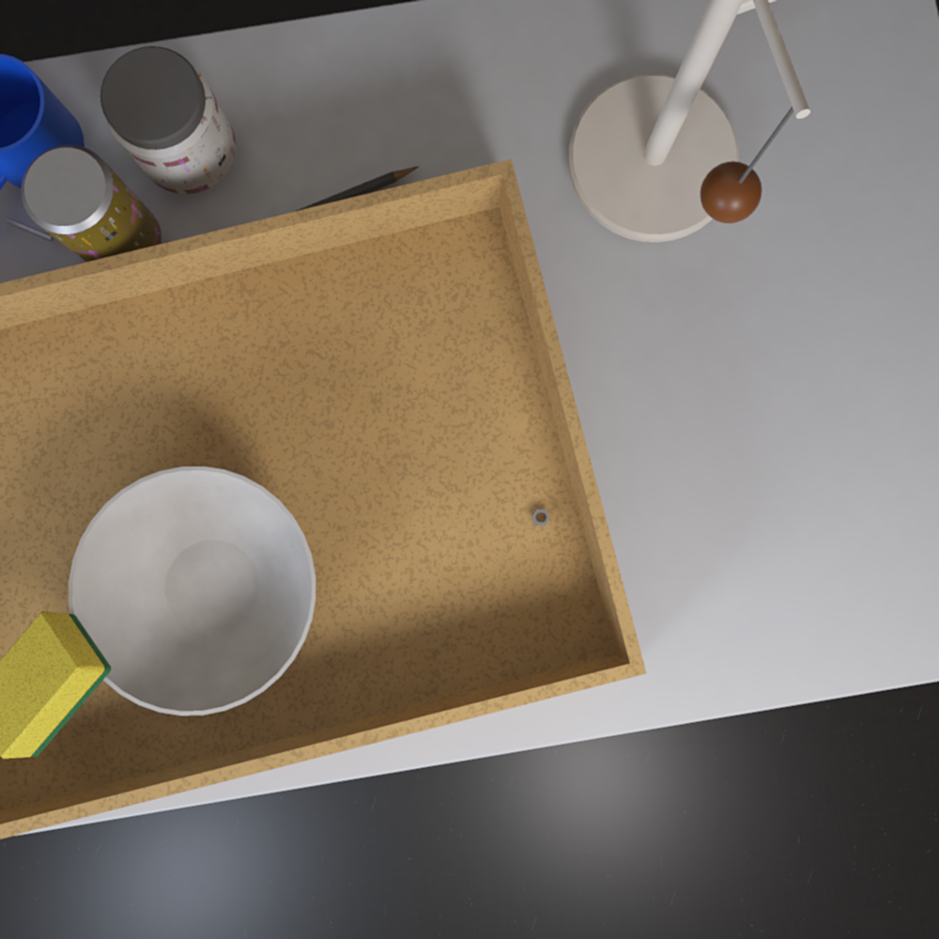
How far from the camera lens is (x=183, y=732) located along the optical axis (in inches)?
31.39

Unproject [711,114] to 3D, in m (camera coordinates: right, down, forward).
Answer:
(0.201, -0.295, 0.830)

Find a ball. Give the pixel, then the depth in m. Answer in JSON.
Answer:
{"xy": [731, 192], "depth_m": 0.643}

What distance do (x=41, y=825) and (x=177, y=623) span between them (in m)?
0.172

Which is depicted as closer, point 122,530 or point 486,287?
point 122,530

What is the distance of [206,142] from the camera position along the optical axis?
77.0cm

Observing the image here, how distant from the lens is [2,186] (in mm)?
820

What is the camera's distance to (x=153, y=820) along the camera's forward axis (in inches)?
54.36

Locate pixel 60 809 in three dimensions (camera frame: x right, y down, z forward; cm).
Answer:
(-29.5, 24.6, 72.2)

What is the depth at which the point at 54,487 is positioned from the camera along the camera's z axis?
2.671ft

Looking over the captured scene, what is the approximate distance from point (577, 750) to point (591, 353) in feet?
2.445

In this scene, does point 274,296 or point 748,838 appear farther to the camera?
point 748,838

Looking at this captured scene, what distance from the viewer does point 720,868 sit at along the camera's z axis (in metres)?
1.375

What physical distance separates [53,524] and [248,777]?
25.8 cm

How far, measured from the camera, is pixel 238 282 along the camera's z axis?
829 millimetres

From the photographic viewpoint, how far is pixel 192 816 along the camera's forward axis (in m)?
1.381

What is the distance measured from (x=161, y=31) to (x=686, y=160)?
571 millimetres

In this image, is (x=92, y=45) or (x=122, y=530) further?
(x=92, y=45)
